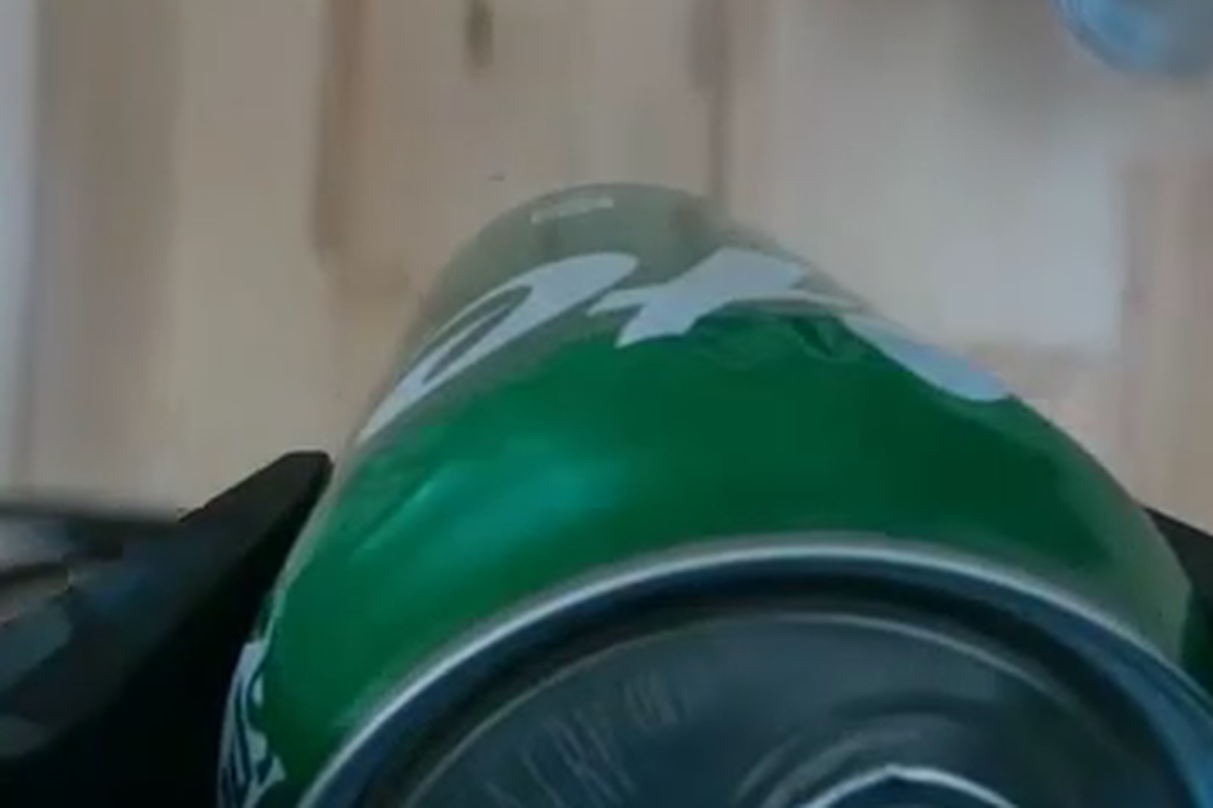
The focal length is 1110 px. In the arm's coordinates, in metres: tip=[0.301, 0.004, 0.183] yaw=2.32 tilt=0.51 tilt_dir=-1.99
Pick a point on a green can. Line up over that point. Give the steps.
Green can: pixel (730, 642)
Spot straight below the gripper: (670, 507)
Offset right in the picture ≈ 0.009 m
Offset up in the picture ≈ -0.005 m
Picture right, in the arm's axes = (cos(yaw), sin(yaw)) = (cos(2.32), sin(2.32)) = (-0.681, 0.732)
Picture up, in the arm's axes = (-sin(yaw), cos(yaw)) = (-0.732, -0.681)
Move = offset right · picture right + offset up · picture up = 0.009 · (-0.681, 0.732) + (-0.005) · (-0.732, -0.681) = (-0.002, 0.010) m
Goal = tip + move = (0.301, 0.004) + (-0.002, 0.010) = (0.299, 0.014) m
Distance to move = √((-0.002)² + 0.010²) = 0.010 m
Lined up to begin with (within 0.02 m)? 0.010 < 0.02, so yes
